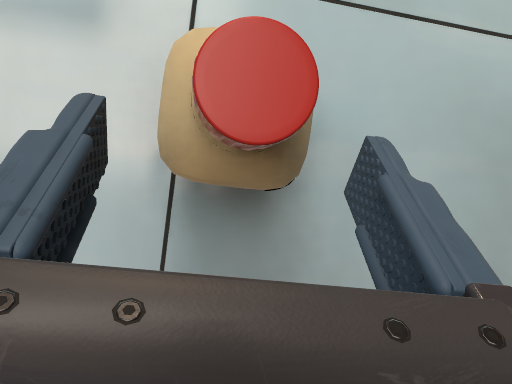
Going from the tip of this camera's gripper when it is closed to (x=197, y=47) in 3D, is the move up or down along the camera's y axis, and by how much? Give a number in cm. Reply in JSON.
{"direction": "up", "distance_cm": 4.1}

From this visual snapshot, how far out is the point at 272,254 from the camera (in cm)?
28.2

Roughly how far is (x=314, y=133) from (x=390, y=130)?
0.057 meters

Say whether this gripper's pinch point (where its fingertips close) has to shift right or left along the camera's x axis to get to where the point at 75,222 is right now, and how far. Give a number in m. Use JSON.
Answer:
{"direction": "left", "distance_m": 0.045}

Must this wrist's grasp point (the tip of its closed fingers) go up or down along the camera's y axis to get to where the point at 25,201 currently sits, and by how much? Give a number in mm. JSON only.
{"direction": "down", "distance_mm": 19}

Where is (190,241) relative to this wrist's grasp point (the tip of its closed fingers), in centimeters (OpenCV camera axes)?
(-3.7, 5.1, 12.0)

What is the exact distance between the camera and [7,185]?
0.295 feet

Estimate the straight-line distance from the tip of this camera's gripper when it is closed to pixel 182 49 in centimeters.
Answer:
4.7

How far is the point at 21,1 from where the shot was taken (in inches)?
9.86

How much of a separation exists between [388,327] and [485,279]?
0.146ft

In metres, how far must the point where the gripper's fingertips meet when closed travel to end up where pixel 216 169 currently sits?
0.016

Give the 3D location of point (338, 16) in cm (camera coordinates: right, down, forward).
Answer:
(5.8, -12.4, 28.1)

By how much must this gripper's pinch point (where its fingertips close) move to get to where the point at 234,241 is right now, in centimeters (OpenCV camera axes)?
(-0.8, 5.1, 12.5)

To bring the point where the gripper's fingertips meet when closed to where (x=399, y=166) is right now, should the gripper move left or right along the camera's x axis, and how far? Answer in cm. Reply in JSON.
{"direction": "right", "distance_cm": 5.6}

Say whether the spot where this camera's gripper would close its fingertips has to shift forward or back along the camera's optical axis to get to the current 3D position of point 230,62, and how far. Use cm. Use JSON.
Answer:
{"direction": "back", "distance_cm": 3.4}

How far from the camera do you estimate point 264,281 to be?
6.9 cm

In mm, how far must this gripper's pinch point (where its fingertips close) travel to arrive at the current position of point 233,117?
34

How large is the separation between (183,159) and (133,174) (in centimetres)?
11.5

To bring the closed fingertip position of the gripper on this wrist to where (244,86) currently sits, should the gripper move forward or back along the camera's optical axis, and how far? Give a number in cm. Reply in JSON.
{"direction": "back", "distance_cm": 3.4}

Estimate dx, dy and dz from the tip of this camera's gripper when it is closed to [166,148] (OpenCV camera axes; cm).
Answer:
(-2.9, -0.1, 1.1)
